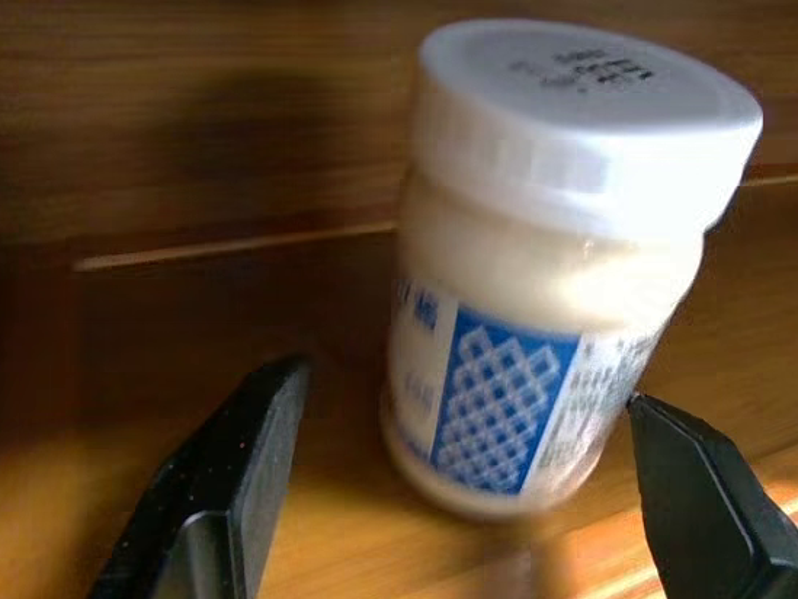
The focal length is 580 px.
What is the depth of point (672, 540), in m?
0.093
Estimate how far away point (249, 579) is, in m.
0.075
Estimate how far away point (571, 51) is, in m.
0.101
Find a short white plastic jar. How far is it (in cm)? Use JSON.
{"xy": [554, 262], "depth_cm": 8.7}
